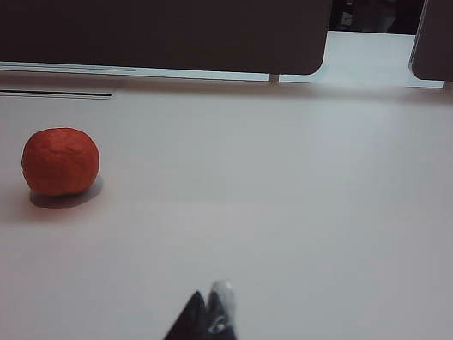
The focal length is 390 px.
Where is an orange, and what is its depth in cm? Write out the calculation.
Location: (60, 161)
Edge pixels: (60, 128), (60, 195)
Span in pixels = 195 - 128 = 67 px
Real span ≈ 6.9 cm
Depth = focal length * real span / span in pixels = 390 * 6.9 / 67 = 40.2 cm
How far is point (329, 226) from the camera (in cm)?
40.6
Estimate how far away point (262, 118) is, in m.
0.668
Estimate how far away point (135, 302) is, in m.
0.303
